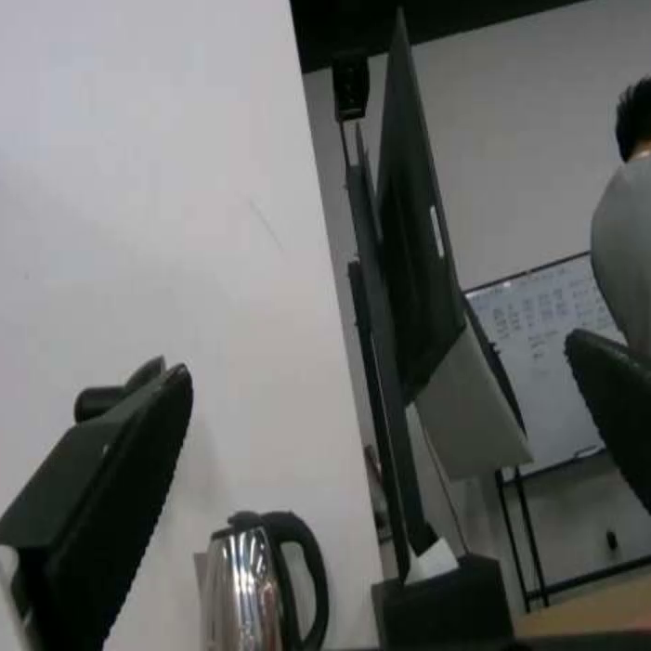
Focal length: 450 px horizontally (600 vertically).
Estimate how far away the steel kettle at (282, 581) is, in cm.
73.0
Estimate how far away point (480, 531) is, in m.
2.995
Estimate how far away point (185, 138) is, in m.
1.006
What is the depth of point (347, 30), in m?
3.799
